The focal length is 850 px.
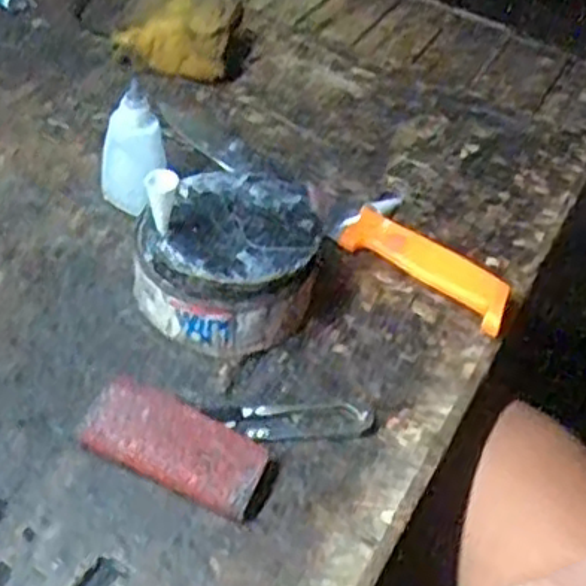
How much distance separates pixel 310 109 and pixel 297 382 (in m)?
0.26

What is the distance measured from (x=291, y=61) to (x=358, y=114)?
88 millimetres

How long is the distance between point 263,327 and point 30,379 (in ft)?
0.42

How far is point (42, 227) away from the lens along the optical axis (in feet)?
1.77

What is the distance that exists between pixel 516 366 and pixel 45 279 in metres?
0.31

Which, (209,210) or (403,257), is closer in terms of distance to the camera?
(209,210)

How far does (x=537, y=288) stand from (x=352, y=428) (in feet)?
0.56

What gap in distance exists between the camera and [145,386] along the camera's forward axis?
44.2 centimetres

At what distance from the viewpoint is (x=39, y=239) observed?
53.2 cm

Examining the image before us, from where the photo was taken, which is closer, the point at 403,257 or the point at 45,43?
the point at 403,257

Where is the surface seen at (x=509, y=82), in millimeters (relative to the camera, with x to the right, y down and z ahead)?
(182, -178, 719)

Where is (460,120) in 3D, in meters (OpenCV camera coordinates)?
(0.132, -0.137, 0.675)

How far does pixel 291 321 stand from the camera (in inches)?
19.05

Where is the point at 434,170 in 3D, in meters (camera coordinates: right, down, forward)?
(0.104, -0.090, 0.628)

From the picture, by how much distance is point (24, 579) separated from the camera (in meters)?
0.39

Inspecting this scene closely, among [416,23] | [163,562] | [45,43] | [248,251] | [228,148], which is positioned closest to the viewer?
[163,562]

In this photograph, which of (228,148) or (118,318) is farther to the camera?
(228,148)

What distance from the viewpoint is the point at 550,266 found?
0.54m

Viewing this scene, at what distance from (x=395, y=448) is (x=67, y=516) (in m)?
0.17

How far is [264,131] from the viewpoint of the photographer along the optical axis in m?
0.63

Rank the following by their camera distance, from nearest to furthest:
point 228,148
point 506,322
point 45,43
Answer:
point 506,322, point 228,148, point 45,43

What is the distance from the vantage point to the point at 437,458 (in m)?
0.46

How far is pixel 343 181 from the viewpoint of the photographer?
0.61 m
